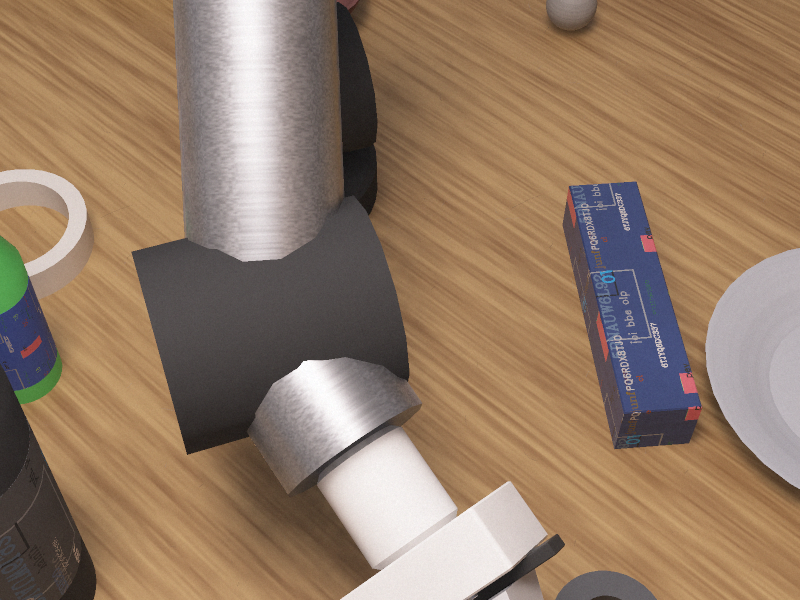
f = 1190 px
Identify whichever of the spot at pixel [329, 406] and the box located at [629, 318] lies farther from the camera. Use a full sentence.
Comparing the spot at pixel [329, 406] with the box located at [629, 318], the object at greater depth is the box located at [629, 318].

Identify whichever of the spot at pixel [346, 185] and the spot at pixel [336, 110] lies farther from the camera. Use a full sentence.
Comparing the spot at pixel [346, 185] with the spot at pixel [336, 110], the object at greater depth is the spot at pixel [346, 185].

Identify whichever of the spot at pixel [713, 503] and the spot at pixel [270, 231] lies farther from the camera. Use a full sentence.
Comparing the spot at pixel [713, 503] with the spot at pixel [270, 231], the object at greater depth is the spot at pixel [713, 503].

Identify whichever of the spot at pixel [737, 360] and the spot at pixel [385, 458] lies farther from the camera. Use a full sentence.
Comparing the spot at pixel [737, 360] with the spot at pixel [385, 458], the object at greater depth is the spot at pixel [737, 360].

